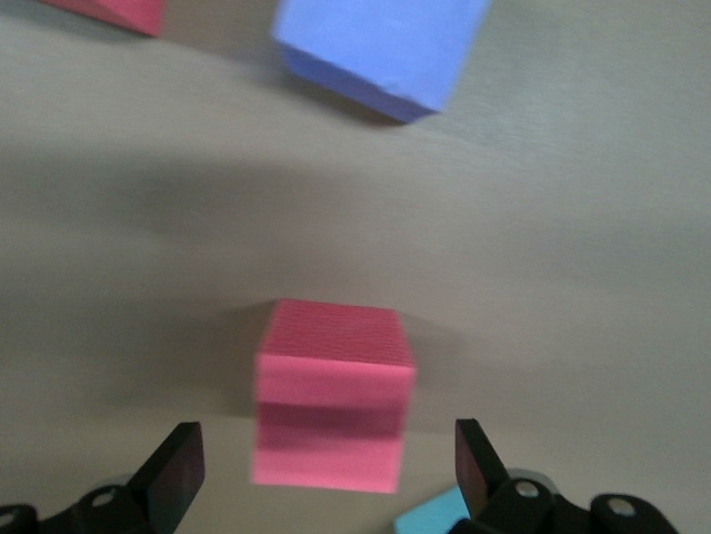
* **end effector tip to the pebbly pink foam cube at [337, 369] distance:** 0.02 meters
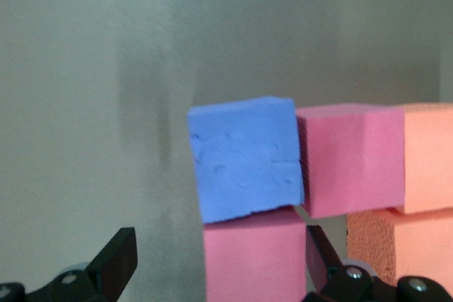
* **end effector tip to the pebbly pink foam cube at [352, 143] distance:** 0.09 meters
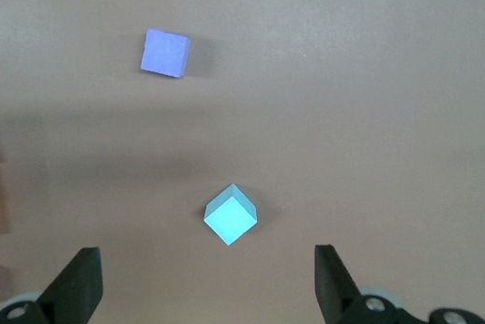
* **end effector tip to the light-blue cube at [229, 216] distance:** 0.41 meters
